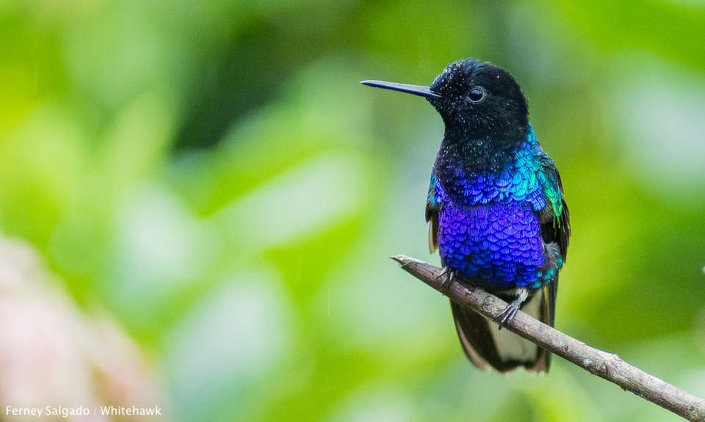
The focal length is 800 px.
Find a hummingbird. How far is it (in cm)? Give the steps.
Position in the image: (493, 208)
Opposite edges: (469, 60), (529, 370)
Size in the image = √((529 − 469)² + (370 − 60)²) = 316 px
Physical size ≈ 8.0 cm
Depth = focal length × physical size / size in the image = 800 × 8.0 / 316 = 20.3 cm
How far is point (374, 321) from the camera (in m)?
0.292
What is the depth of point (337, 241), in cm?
29.0
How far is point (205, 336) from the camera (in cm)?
28.0
